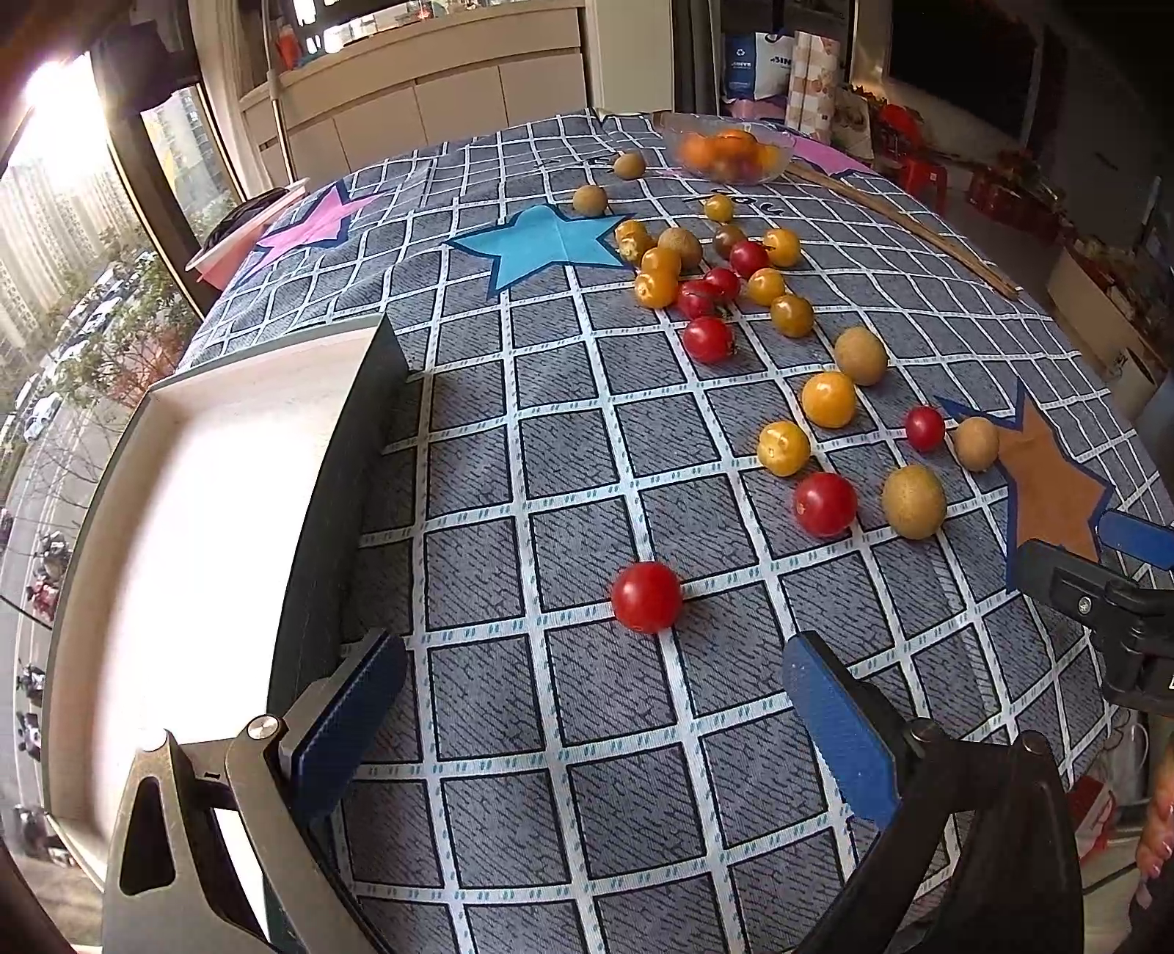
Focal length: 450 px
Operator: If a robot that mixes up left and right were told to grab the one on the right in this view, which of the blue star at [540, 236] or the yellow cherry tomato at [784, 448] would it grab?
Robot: the blue star
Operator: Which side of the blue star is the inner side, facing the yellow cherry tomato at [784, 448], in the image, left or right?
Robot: right
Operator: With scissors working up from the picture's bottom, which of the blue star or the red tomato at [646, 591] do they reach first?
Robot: the red tomato
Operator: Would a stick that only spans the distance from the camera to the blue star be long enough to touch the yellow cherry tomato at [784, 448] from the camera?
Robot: yes
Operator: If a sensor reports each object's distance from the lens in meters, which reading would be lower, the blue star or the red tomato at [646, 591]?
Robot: the red tomato
